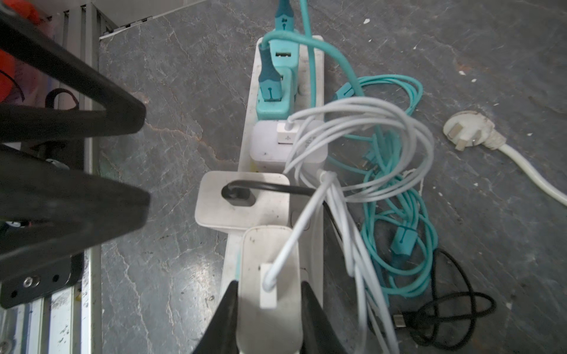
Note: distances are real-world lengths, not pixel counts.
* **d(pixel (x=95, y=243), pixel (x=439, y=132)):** 28 cm.
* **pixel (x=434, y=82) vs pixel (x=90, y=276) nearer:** Pixel (x=90, y=276).
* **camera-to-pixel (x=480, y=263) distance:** 17 cm.
